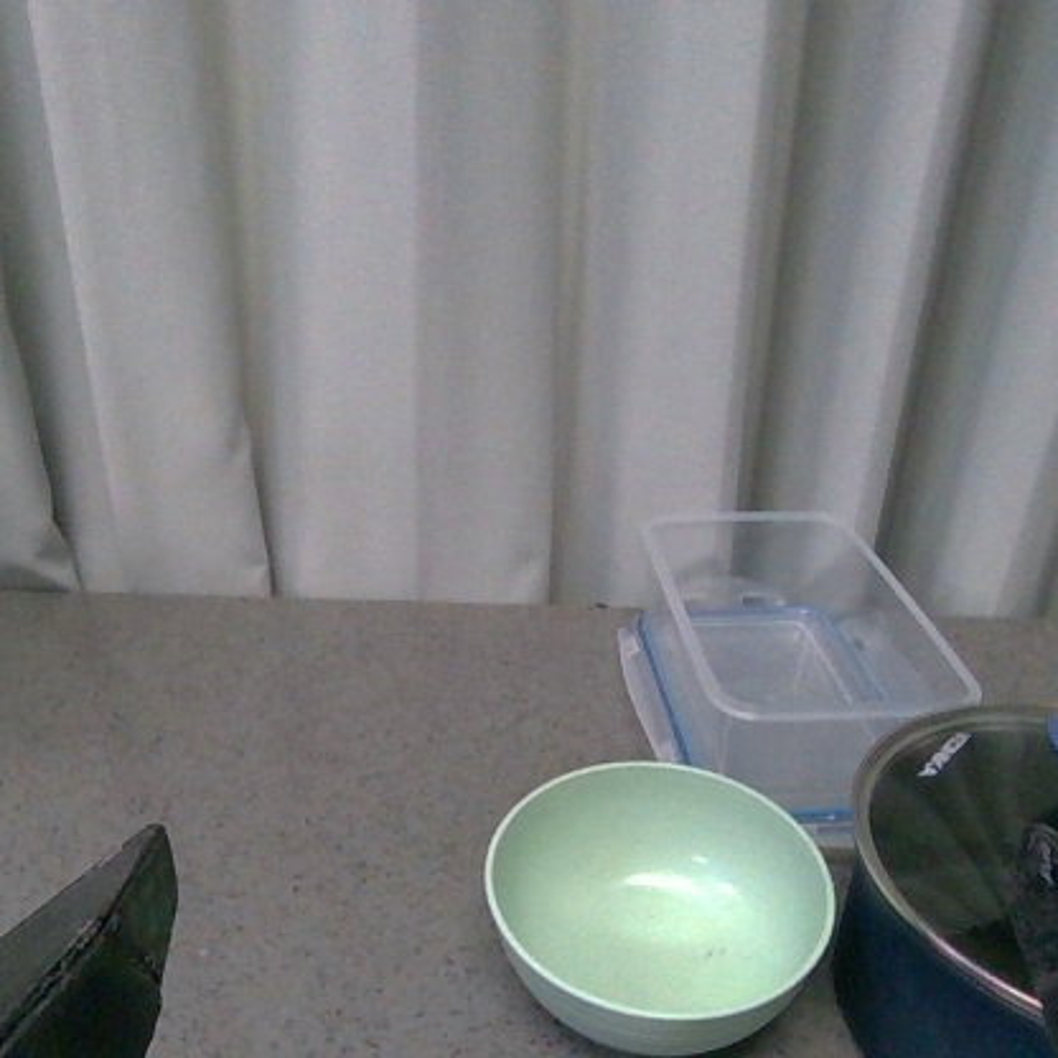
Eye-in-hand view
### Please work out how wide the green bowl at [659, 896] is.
~13 cm.

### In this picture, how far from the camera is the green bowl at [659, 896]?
~44 cm.

